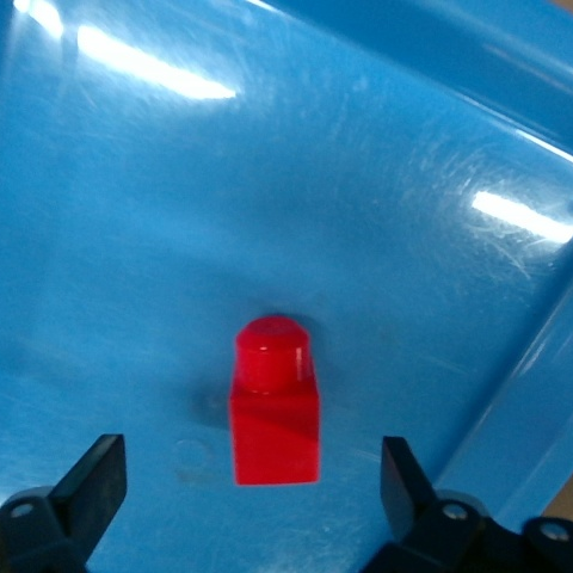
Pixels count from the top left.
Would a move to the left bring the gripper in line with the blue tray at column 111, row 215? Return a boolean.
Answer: true
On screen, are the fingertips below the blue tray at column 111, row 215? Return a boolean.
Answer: True.
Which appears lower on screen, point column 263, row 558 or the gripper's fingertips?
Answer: Point column 263, row 558 is lower in the shot.
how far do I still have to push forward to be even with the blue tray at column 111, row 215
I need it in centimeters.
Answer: About 0.6 cm, forward only.
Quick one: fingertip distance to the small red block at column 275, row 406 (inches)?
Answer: Something like 1.1 in.
